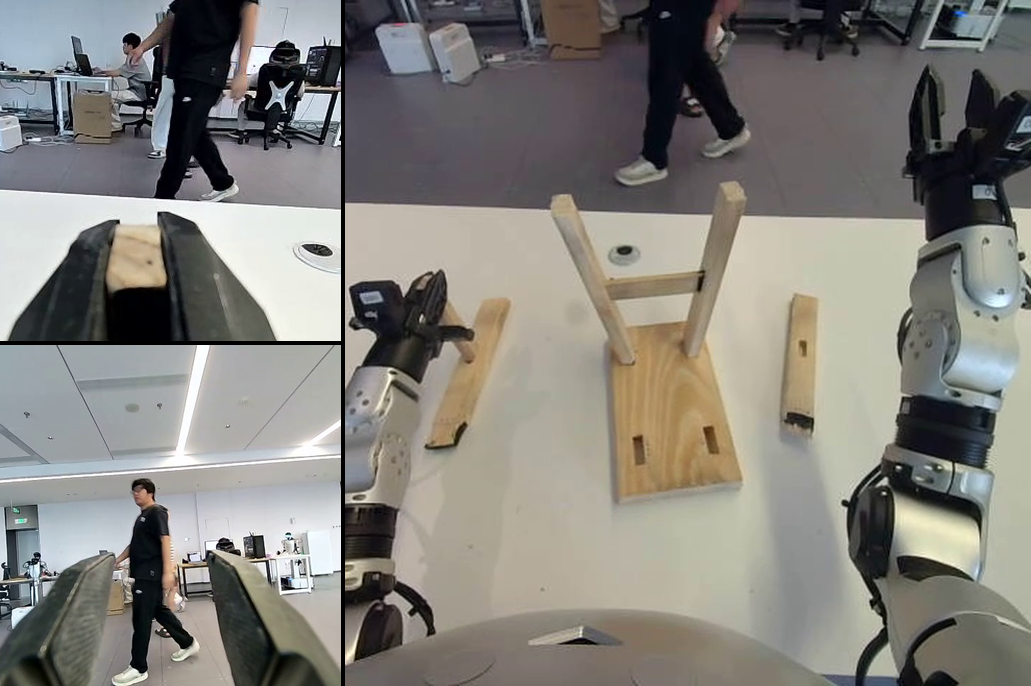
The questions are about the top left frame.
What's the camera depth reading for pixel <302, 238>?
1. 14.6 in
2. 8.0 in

1

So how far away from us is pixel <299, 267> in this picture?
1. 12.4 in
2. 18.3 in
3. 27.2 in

1

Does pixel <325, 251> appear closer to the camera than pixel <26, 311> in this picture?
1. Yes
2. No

2

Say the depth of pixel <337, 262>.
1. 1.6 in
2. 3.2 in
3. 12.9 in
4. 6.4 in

3

